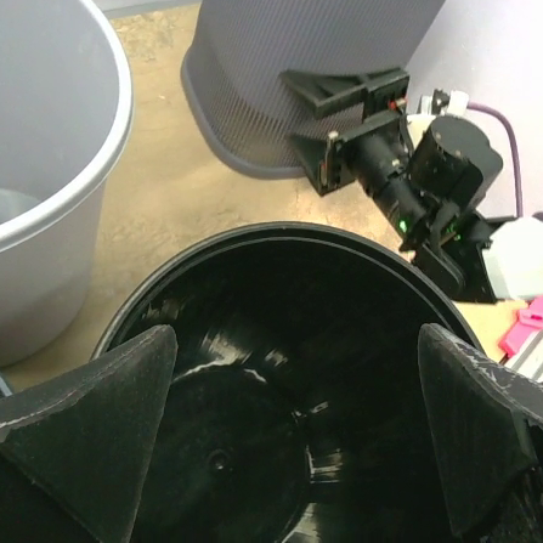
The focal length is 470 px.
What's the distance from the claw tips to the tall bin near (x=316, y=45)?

About 38.5 cm.

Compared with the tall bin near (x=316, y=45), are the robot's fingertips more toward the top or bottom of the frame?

Bottom.

